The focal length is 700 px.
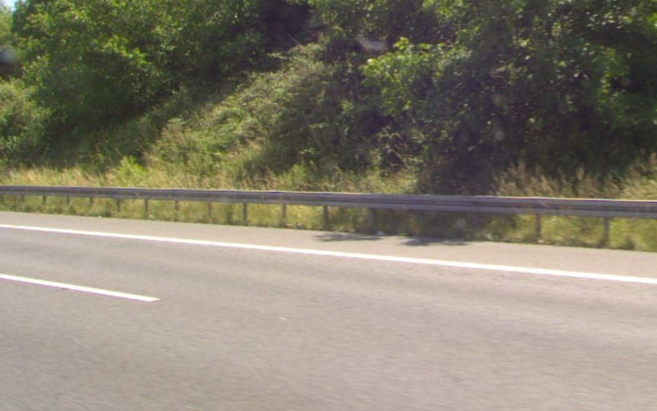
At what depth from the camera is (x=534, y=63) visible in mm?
14887

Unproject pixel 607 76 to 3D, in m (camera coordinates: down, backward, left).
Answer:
(-2.86, -15.23, -6.43)

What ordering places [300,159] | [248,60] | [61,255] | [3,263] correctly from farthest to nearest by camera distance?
[248,60]
[300,159]
[61,255]
[3,263]

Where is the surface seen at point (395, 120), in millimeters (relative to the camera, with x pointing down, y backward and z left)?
(-2407, -20456, -1997)

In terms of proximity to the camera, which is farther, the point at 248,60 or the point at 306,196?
the point at 248,60

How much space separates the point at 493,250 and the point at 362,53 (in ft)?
49.4

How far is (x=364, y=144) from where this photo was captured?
20.1m

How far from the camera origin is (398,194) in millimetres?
17724

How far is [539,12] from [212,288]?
1057cm

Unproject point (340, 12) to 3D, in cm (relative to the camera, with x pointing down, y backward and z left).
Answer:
(-603, -2249, -40)

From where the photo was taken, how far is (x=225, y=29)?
1142 inches

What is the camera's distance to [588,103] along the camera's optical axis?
15.0 meters

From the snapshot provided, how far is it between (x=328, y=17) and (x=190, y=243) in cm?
1460

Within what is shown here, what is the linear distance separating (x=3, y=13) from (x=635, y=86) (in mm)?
44809

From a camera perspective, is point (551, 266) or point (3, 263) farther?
point (3, 263)

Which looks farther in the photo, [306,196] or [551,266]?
[306,196]

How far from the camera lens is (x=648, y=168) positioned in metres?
15.3

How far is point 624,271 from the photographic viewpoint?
9.09 meters

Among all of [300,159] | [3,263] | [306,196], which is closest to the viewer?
[3,263]

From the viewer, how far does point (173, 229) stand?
16421mm

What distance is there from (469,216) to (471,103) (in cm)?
334

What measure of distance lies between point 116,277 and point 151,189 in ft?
35.9

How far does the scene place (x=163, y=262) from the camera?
11.1 metres
